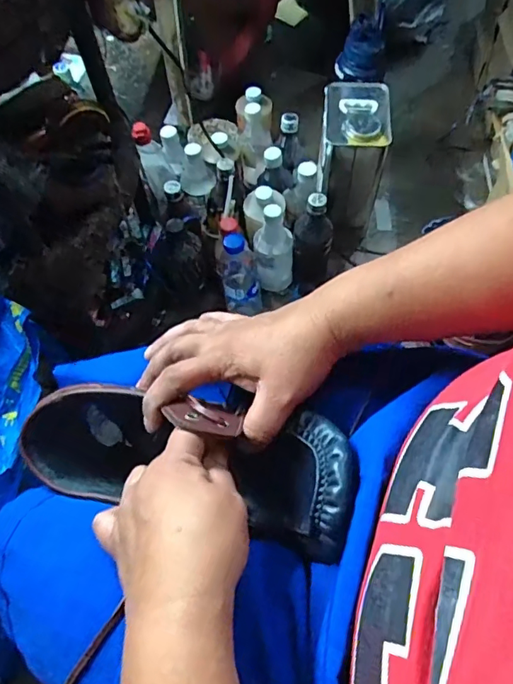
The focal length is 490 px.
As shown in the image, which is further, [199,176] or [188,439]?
[199,176]

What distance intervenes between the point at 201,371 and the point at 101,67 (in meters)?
0.542

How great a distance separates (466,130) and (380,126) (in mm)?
371

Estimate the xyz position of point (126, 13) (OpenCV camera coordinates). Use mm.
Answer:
(-139, -353, 525)

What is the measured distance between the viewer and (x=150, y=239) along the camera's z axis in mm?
930

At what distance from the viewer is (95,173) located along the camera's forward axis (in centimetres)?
64.5

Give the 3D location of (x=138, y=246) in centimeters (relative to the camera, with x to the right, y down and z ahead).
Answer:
(-21.9, -17.7, 90.7)

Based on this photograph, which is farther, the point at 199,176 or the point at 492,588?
the point at 199,176

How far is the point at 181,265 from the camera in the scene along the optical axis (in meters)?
0.841

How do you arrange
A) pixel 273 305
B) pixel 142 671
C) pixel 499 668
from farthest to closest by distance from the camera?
pixel 273 305 > pixel 142 671 > pixel 499 668

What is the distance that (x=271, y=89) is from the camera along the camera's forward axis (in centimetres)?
131.4

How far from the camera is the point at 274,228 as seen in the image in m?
0.811

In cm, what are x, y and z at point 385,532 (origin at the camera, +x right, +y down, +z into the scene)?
(6.3, 9.3, 23.8)

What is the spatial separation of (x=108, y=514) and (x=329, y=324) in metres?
0.184

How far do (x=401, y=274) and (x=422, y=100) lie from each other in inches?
41.72

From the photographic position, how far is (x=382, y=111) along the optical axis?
2.694 feet

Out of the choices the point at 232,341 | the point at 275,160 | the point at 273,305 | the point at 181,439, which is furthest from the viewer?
the point at 273,305

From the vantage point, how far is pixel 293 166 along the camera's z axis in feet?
3.007

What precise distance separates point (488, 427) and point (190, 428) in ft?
0.569

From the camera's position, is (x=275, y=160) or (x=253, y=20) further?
(x=253, y=20)

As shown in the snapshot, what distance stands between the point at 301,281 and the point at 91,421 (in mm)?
590

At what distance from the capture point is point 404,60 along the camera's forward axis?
117.0 centimetres

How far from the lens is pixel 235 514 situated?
0.259 meters
